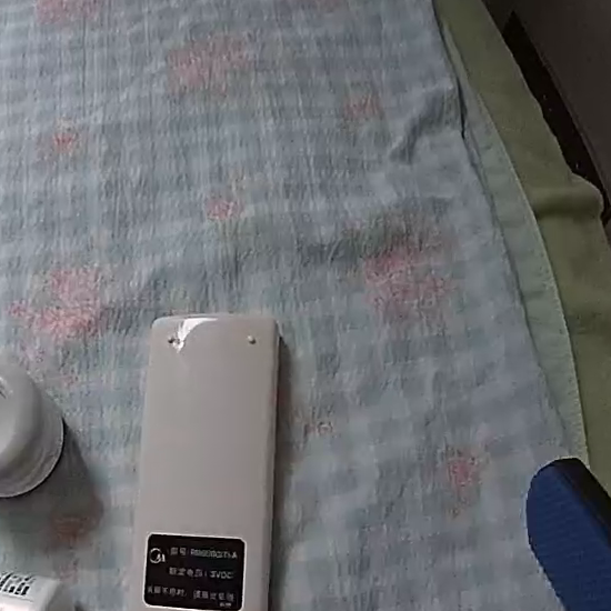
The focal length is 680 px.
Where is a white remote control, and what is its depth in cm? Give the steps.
Pixel: (208, 492)
Opposite edges: (136, 492), (274, 499)
Apparent size = √((274 − 136)² + (499 − 492)²) = 138 px
Actual size ≈ 5.7 cm
Distance = focal length × actual size ÷ apparent size = 680 × 5.7 ÷ 138 = 28.1 cm
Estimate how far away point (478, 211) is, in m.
0.332
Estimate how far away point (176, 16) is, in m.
0.400
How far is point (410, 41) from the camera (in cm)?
38.4
